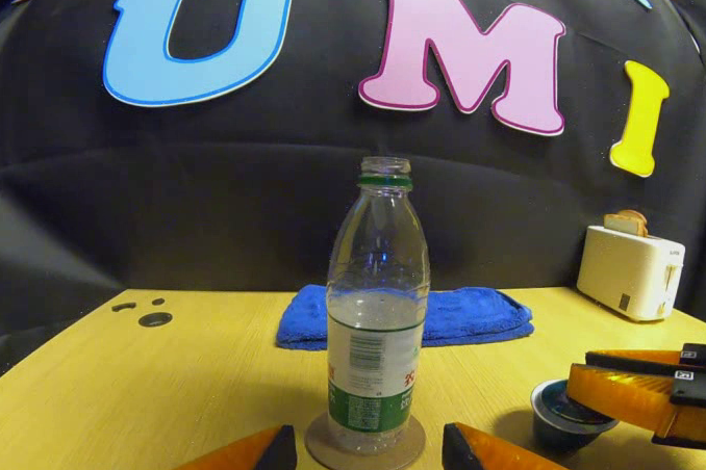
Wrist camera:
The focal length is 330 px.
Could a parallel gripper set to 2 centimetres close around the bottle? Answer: no
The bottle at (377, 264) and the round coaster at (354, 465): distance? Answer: 16.7 centimetres
